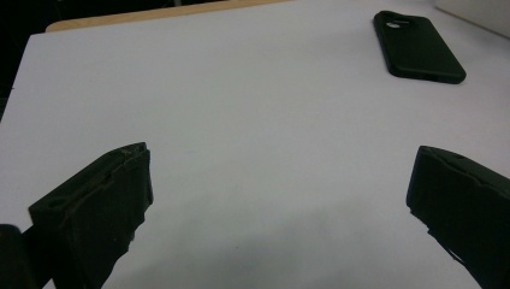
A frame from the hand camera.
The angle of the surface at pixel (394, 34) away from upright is 88°.
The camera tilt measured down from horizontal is 47°.
